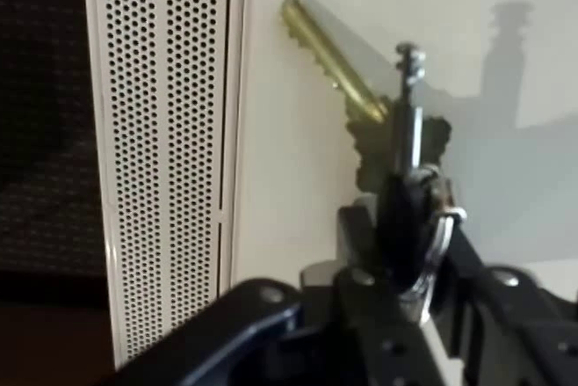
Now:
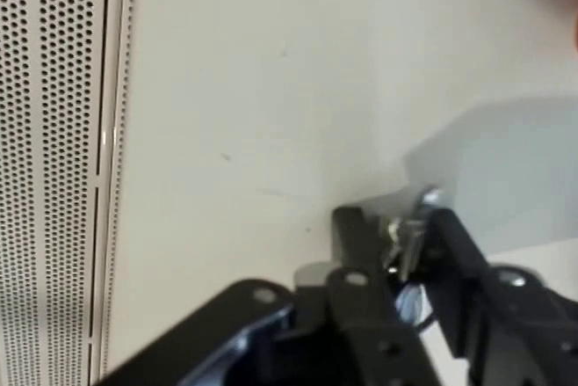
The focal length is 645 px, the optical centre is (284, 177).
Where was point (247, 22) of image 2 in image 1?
out of view
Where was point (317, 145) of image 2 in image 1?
[455, 55]
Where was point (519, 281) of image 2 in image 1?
on the gripper
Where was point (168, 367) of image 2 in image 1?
on the gripper
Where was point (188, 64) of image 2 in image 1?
out of view
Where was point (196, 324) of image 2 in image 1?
on the gripper
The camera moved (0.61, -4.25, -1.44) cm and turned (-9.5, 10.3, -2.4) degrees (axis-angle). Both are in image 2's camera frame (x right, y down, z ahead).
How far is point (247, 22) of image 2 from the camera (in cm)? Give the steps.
In image 1: out of view, so can't triangulate
Estimated depth ≈ 13.6 cm
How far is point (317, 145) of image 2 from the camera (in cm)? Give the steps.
In image 1: (455, 55)
Lens distortion: small
Corrected for the turn = (455, 55) rotated by (9.5, -10.3, 2.4) degrees = (347, -50)
Disparity in y = -50 - 145 = -195 px
Pixels from centre = -50 - 177 = -227 px
Depth = (focal length · move down - pixels from centre · move ahead) / disparity = (645 · (-4.25) - (-227) · (-1.44)) / (-195) = (-2741.25 - 326.88) / (-195) = -3068.13 / (-195) = 15.7 cm
